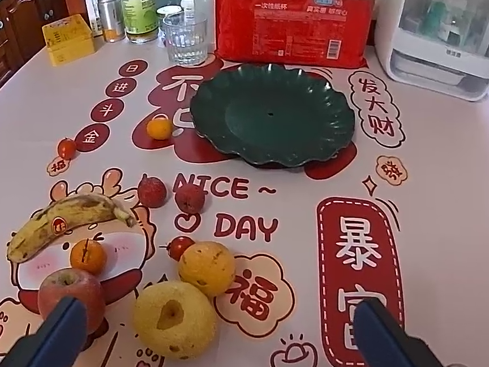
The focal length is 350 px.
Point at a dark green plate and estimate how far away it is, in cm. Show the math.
Pixel: (273, 112)
Endpoints: (189, 109), (354, 120)
Span in the image = sqrt((354 - 189)^2 + (120 - 109)^2) = 165 px
True span: about 23.9 cm
Depth = focal length * true span / span in the image = 350 * 23.9 / 165 = 50.7 cm
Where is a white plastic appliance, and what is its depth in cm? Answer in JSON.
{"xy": [449, 8], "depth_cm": 44.5}
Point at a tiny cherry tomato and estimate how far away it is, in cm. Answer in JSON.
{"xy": [65, 148], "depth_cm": 44.6}
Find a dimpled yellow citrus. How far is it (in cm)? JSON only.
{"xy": [175, 320], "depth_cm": 27.1}
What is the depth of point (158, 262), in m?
0.360
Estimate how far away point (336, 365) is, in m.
0.287
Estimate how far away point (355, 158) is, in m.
0.452
